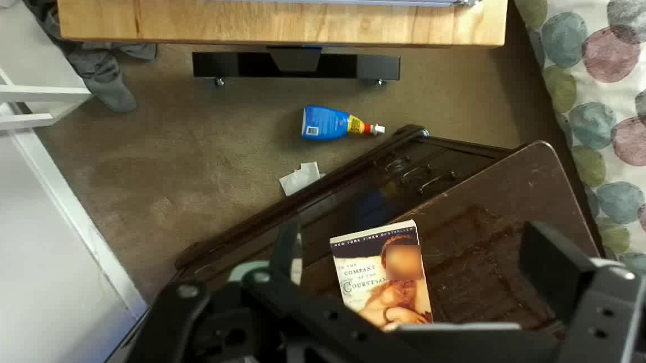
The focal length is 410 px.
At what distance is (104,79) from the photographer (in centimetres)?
123.0

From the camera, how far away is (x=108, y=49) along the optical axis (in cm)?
127.1

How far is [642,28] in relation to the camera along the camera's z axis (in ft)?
3.285

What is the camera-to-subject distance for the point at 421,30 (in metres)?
0.583

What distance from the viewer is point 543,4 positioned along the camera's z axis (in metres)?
1.103

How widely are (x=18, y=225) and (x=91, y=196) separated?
26.9cm

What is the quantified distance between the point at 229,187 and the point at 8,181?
60.9cm

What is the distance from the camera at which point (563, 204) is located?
655 mm

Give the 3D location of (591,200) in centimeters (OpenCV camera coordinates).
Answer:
(86.9, 6.1, 130.1)

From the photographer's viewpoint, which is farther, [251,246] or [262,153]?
[262,153]

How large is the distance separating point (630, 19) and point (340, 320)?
126.9 centimetres

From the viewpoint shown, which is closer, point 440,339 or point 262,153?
point 440,339

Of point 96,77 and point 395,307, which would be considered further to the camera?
point 96,77

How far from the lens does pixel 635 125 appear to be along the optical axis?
1.090 meters

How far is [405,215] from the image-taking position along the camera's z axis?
64.1cm

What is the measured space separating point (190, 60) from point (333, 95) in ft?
1.540

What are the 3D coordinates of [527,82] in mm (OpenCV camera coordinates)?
(705, -339, 1393)

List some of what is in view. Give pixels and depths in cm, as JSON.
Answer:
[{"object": "carpet", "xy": [209, 167], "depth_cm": 138.2}, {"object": "book", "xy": [379, 272], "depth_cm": 62.6}, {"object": "blue bottle", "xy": [326, 122], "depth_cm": 130.9}, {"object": "bed", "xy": [618, 122], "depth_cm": 111.0}, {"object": "dark dresser", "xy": [477, 228], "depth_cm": 65.2}]
